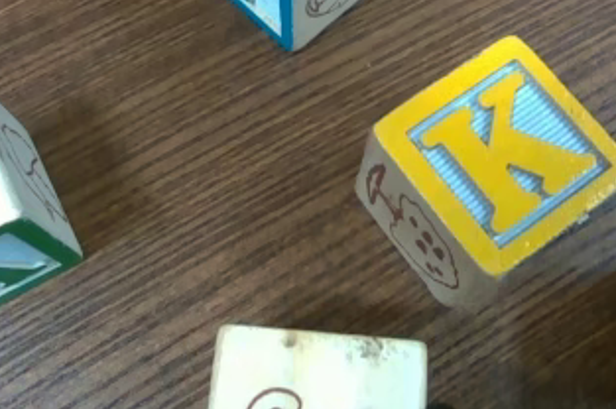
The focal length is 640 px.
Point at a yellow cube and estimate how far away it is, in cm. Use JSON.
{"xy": [494, 160], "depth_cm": 9.7}
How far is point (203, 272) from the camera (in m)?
0.123
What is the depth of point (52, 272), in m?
0.120
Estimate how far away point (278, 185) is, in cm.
12.8
